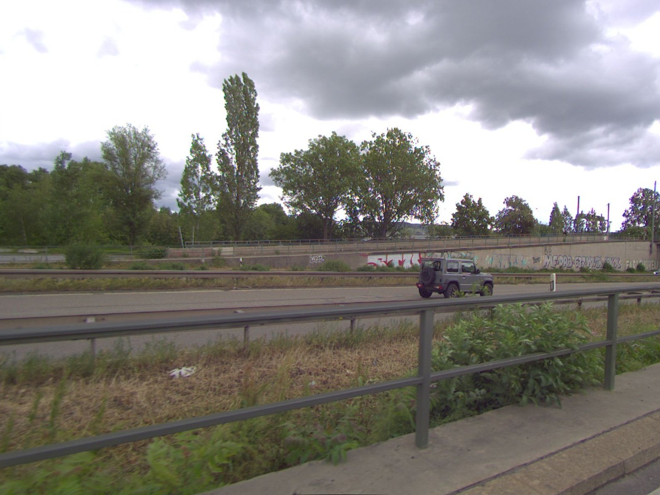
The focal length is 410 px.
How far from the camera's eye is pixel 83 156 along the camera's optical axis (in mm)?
45642

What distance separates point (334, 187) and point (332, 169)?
1.99 meters

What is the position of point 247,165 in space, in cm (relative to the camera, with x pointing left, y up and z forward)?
(943, 904, 4710)

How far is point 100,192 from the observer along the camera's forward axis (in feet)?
131

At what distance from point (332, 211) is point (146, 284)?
41.6 metres

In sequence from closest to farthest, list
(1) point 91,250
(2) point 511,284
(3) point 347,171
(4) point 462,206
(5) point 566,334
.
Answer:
(5) point 566,334 → (1) point 91,250 → (2) point 511,284 → (3) point 347,171 → (4) point 462,206

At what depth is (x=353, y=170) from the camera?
4730 cm

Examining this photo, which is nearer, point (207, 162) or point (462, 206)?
point (207, 162)

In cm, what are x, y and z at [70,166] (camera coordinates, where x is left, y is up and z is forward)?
(2458, 740, 3932)

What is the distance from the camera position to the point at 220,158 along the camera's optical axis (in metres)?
46.6

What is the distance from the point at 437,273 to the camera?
627 inches

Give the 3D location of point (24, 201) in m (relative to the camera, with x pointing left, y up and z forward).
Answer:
(30.84, 4.42, 42.07)

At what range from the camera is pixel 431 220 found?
60711 millimetres

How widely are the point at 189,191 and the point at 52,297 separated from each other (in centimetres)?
3826

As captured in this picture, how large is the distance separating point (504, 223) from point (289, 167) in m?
44.4

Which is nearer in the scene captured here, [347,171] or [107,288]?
[107,288]

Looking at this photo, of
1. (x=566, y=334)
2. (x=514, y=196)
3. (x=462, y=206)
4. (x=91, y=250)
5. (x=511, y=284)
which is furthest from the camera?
(x=514, y=196)

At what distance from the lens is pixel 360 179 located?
157 feet

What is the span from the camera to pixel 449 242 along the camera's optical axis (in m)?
56.2

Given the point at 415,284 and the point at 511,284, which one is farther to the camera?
the point at 511,284

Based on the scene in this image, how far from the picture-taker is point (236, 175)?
4656 cm

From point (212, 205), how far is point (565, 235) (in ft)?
210

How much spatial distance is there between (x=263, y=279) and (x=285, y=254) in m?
17.2
